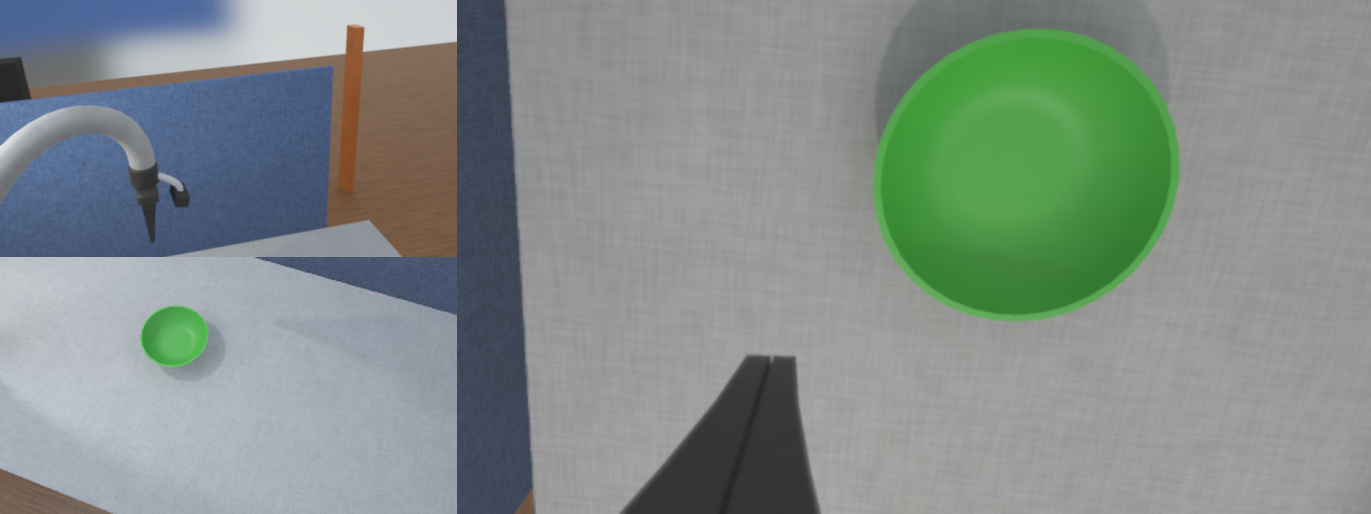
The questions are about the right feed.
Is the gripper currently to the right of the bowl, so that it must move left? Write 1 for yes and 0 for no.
0
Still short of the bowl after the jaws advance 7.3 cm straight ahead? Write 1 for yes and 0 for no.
1
